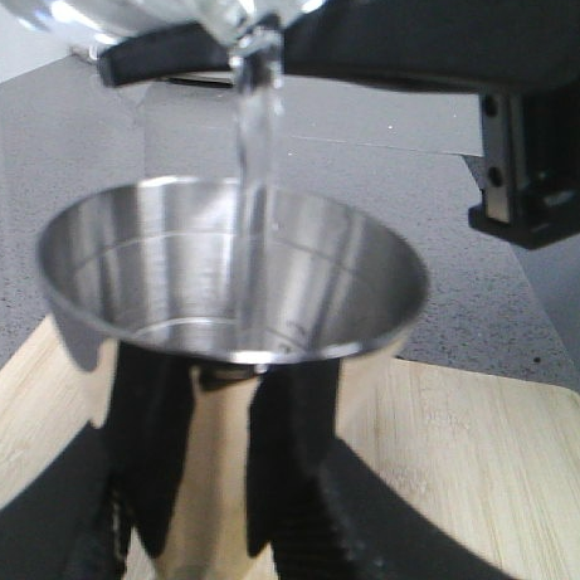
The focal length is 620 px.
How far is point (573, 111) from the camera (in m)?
0.117
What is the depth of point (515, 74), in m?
0.098
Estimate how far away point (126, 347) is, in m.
0.063
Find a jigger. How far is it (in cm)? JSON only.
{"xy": [215, 429], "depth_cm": 6.8}
